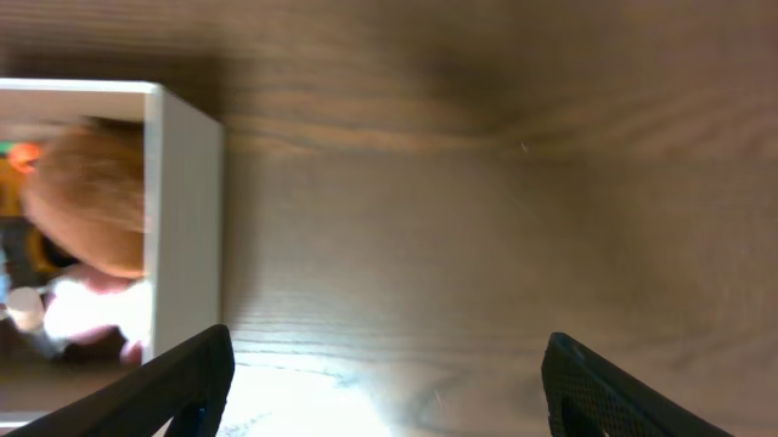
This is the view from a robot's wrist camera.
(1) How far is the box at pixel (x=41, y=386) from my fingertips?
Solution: Approximately 28.1 cm.
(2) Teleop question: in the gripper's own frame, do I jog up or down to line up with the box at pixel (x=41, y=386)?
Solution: Down.
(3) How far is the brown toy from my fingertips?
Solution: Approximately 21.9 cm.
